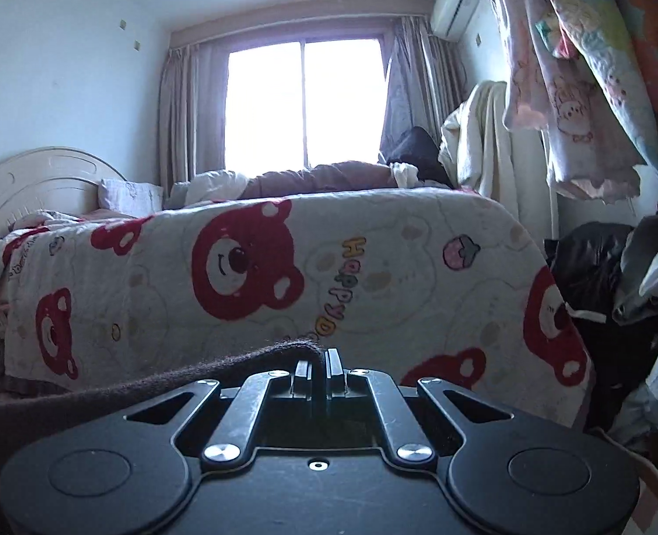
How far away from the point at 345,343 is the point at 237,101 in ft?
9.64

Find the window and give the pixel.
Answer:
(301, 103)

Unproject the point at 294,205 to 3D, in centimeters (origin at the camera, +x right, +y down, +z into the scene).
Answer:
(-7.0, -12.8, 65.7)

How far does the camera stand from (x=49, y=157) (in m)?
1.25

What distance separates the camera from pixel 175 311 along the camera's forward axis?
0.63 metres

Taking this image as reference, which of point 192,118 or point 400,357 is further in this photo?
point 192,118

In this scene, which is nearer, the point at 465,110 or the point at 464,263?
the point at 464,263

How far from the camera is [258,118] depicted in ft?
9.18

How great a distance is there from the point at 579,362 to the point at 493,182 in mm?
929

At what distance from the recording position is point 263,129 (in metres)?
2.81

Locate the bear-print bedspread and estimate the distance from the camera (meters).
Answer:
[323,261], 0.630 meters

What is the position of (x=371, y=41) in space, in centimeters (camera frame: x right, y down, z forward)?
(44.9, -226.1, 266.4)

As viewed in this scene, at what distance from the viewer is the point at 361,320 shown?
0.61 meters

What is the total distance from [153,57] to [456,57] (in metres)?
2.85

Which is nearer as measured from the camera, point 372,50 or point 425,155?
point 425,155

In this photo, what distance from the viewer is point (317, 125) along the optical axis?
2.79m

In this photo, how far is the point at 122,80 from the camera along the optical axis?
196.0 centimetres

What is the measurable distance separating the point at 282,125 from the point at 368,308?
263.5 centimetres

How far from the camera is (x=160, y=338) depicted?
2.066 ft
